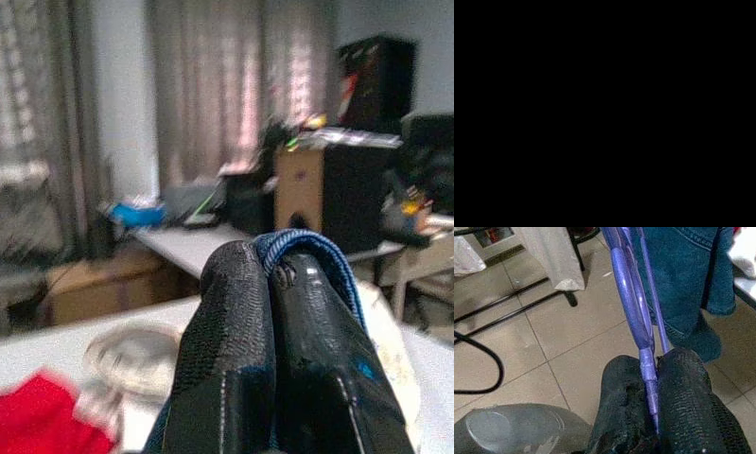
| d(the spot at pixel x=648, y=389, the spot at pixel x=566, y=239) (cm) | 121.8 |
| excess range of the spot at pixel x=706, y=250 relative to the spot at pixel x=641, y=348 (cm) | 23.7 |
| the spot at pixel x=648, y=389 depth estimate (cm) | 7.4 |
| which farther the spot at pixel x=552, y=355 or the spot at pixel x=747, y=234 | spot at pixel x=552, y=355 |
